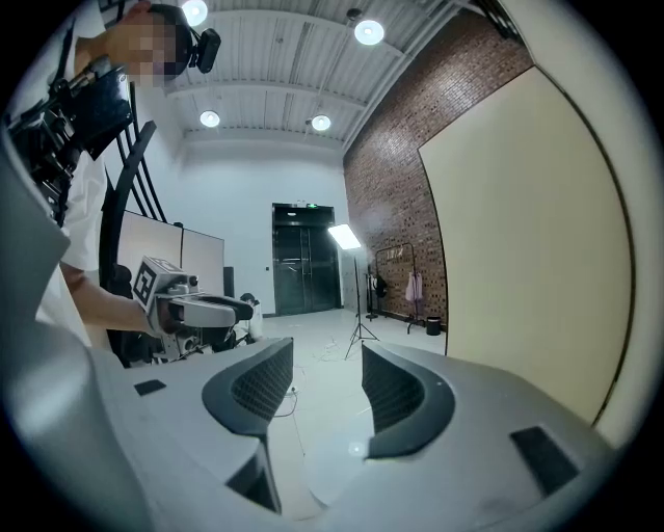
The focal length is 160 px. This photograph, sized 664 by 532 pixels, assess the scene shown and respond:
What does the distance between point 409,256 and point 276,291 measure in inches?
134.44

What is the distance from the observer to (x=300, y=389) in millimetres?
1200

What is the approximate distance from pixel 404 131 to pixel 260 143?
4.441 metres

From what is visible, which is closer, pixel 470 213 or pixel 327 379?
pixel 470 213

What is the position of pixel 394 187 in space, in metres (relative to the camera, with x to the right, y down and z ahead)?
(1.336, -1.667, 3.033)

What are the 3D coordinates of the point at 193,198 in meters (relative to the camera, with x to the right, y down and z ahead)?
(-3.949, -1.915, 3.401)

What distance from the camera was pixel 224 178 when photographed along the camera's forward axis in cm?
375.4

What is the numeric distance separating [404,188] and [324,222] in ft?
8.791

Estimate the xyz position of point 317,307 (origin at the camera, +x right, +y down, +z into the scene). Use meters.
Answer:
(-0.430, 1.222, 4.585)

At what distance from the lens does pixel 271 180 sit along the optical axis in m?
4.269

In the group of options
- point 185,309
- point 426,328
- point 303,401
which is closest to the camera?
point 185,309

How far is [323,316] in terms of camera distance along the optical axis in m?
4.006

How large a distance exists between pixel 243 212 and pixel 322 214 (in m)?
2.369

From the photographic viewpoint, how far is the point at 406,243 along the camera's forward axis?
9.184 feet

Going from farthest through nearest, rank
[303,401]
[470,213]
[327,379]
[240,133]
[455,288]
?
1. [240,133]
2. [327,379]
3. [303,401]
4. [455,288]
5. [470,213]

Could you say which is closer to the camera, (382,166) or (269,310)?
(382,166)

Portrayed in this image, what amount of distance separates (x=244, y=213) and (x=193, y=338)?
4.656 metres

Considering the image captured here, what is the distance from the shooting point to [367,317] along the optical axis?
3.519 meters

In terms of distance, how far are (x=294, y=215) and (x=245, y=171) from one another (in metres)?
2.081

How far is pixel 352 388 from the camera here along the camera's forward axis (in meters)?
1.197

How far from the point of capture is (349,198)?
4.940 m

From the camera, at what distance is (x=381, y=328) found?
2.706 meters
